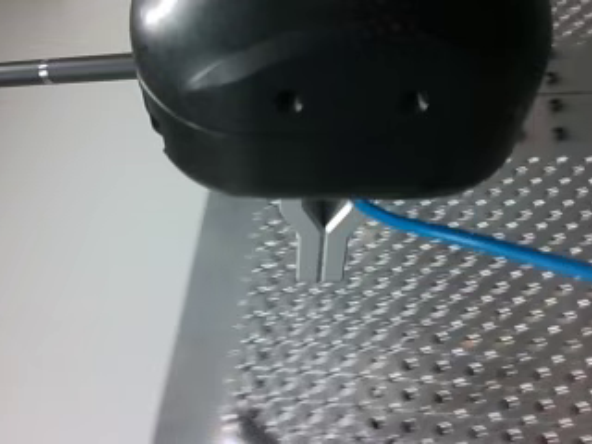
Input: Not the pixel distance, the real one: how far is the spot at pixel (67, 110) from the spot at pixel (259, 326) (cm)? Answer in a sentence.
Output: From the spot at pixel (67, 110) to the spot at pixel (259, 326) it is 33.0 cm.
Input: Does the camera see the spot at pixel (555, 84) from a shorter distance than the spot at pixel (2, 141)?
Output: Yep
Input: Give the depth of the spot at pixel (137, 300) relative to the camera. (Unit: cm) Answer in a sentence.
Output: The z-distance from the camera to the spot at pixel (137, 300) is 43.6 cm.
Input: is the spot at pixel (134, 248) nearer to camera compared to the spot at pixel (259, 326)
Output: Nope
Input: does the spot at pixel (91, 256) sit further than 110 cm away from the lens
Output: Nope
